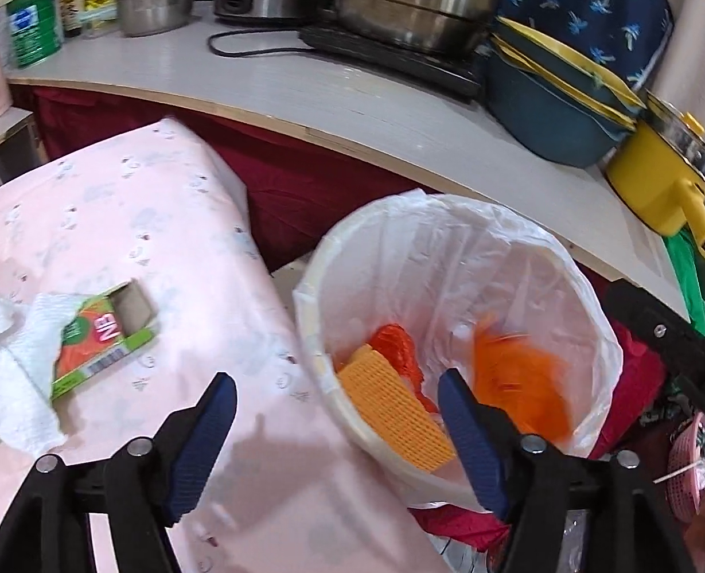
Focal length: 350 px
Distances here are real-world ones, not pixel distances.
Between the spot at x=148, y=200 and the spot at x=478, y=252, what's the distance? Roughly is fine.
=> 30 centimeters
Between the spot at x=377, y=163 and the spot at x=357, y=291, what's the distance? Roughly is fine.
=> 12 centimeters
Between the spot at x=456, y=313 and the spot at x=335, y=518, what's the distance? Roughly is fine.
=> 28 centimeters
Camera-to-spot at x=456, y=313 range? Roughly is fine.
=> 38 centimeters
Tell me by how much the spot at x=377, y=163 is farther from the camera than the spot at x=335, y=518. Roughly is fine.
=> 16 centimeters
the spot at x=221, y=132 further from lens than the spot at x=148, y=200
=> Yes
